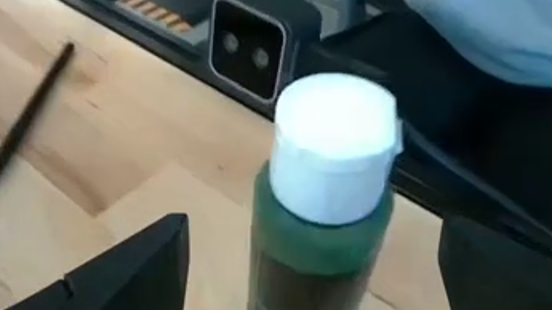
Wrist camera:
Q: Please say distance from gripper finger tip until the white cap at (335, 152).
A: The fingertips are 22 mm from the white cap at (335, 152).
